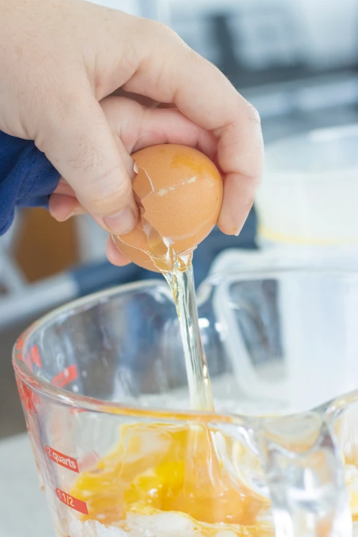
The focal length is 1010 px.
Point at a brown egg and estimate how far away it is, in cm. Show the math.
Location: (172, 206)
Endpoints: (154, 270), (188, 148)
Apparent size = sqrt((188 - 154)^2 + (270 - 148)^2) = 127 px
Actual size: about 5.3 cm
Distance from the camera = focal length * actual size / apparent size = 1010 * 5.3 / 127 = 42.1 cm
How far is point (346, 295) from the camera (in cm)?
50.1
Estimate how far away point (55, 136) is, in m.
0.385
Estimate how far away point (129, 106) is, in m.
0.439
